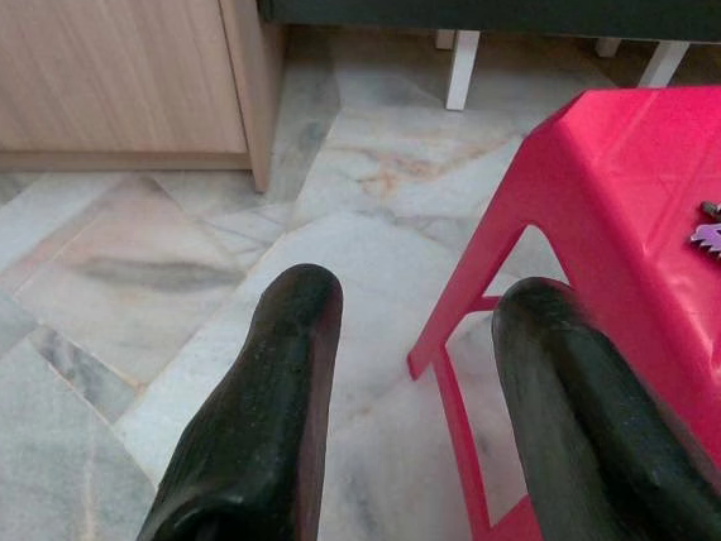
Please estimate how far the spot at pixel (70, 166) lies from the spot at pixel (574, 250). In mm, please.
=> 850 mm.
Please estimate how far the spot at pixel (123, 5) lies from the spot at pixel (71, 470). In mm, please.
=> 565 mm.
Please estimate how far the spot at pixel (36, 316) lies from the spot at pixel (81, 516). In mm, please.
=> 298 mm.
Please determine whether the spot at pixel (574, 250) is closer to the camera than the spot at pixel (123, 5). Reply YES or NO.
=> YES.
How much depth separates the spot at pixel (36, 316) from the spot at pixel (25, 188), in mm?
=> 148 mm.
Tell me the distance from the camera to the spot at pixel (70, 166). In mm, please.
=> 871 mm.
